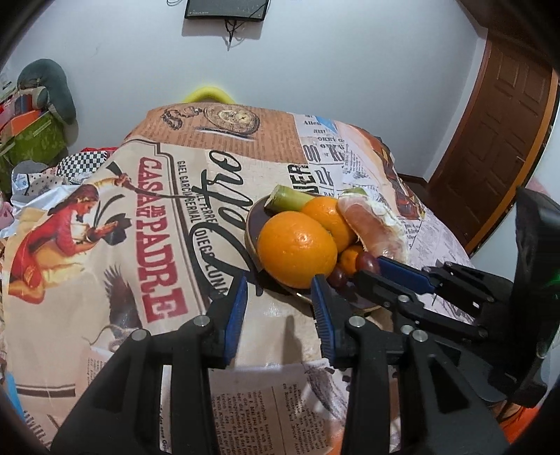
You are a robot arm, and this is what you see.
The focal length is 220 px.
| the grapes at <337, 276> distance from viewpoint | 193mm |
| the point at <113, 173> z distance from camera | 219mm |
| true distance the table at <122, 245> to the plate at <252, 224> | 139mm |
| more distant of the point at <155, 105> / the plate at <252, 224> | The point at <155, 105> |
